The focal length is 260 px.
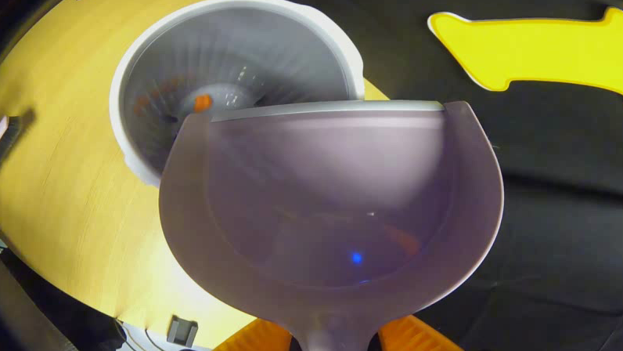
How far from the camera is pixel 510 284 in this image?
351mm

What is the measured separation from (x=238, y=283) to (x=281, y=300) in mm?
28

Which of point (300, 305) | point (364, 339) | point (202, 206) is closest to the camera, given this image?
point (364, 339)

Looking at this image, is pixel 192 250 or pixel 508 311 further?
pixel 508 311

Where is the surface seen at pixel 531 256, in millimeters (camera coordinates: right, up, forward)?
(439, -178, 334)

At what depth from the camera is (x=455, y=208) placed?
0.143 metres

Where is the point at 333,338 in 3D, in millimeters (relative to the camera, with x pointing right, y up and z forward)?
(8, -81, 88)

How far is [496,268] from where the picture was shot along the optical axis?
38.2cm

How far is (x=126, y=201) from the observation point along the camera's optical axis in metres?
0.345

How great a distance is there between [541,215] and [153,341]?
33.78 inches

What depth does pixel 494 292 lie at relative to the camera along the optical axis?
1.217ft

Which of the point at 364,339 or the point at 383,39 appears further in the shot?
the point at 383,39

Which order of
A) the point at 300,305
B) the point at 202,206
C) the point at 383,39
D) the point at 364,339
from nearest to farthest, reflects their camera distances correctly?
the point at 364,339 < the point at 300,305 < the point at 202,206 < the point at 383,39

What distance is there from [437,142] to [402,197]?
0.164ft

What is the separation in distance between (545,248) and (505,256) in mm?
96

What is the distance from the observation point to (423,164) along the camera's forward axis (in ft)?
0.517

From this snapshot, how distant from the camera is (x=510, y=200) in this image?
0.386 metres

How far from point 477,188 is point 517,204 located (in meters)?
0.396

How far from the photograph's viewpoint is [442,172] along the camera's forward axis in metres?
0.154

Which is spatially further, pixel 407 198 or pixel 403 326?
pixel 407 198

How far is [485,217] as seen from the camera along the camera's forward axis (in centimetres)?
11.5

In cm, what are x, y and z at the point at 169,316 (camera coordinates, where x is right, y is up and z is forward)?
(-28.9, -30.1, 35.7)

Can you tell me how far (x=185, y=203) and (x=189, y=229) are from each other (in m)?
0.021
